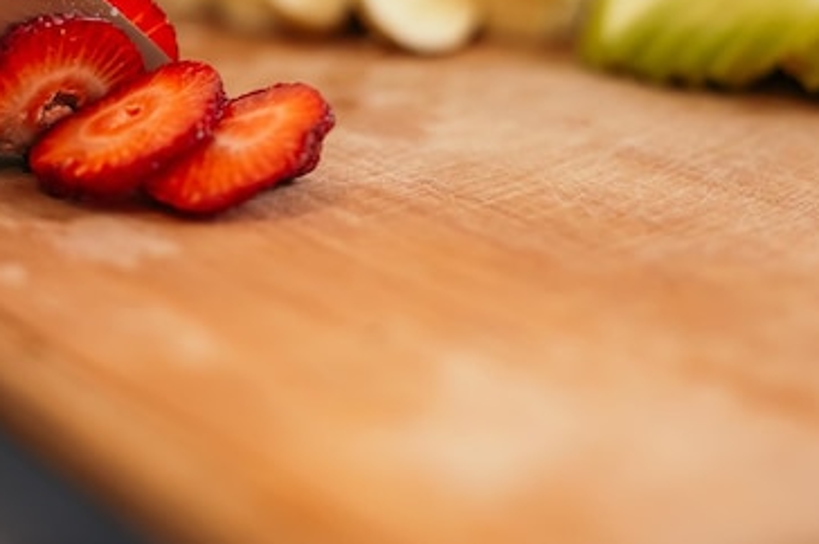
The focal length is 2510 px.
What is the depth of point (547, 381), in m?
0.33
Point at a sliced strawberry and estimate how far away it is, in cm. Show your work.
Pixel: (129, 133)
Endpoints: (41, 183), (219, 82)
Size in the image = √((219 - 41)² + (183 - 82)²) = 205 px
True size ≈ 3.2 cm
Distance = focal length · true size / size in the image = 2510 · 3.2 / 205 = 39.2 cm
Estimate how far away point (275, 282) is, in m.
0.36
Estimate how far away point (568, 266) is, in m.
0.37
